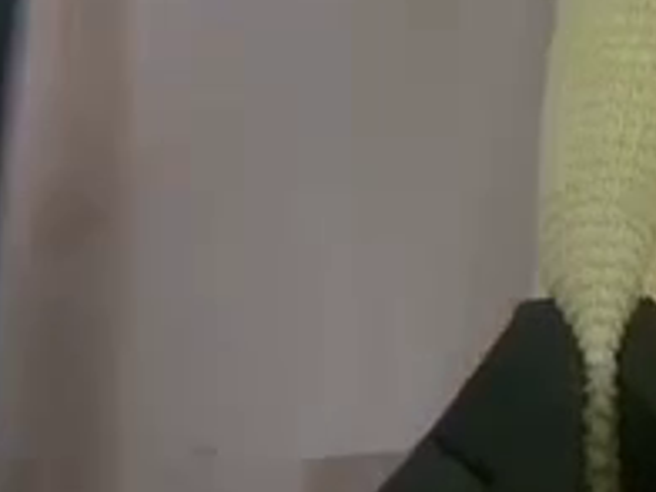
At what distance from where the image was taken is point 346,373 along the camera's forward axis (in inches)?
6.31

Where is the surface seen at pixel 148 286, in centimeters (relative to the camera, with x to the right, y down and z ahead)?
(-2.7, 0.6, 17.5)

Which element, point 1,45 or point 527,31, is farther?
point 1,45

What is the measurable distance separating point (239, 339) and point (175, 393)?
0.040ft

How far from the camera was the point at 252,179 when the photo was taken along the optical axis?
0.579 feet

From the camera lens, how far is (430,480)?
69 mm

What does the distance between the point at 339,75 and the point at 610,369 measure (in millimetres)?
100

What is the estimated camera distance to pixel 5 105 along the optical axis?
19.7 cm

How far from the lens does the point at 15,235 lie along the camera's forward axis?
0.187m

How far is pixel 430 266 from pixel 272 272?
2.5cm

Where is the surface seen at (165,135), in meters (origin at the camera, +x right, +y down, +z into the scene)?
(-0.026, -0.019, 0.185)

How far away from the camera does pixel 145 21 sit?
0.194m

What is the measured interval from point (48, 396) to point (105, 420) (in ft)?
0.035

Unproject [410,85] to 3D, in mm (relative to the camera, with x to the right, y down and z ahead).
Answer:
(14, -26, 173)

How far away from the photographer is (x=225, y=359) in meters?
0.167

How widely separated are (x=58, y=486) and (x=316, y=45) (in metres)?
0.079

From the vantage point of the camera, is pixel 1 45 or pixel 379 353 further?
pixel 1 45

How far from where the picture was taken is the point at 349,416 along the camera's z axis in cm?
15.8

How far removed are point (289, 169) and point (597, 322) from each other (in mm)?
87

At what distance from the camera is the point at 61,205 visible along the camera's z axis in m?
0.186
